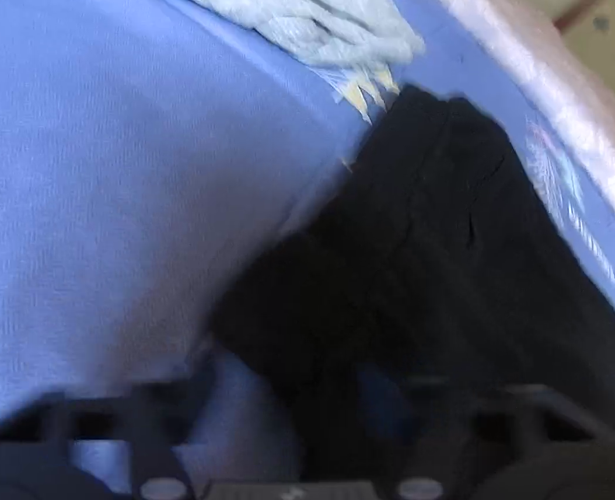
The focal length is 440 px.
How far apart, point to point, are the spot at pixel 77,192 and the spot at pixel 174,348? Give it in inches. 2.8 in
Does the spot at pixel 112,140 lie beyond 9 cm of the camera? yep
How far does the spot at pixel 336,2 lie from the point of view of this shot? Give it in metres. 0.285 m
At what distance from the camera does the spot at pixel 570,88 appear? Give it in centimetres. 73.5 cm
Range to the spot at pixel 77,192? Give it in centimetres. 14.9 cm
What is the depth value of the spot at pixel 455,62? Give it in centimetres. 52.6 cm
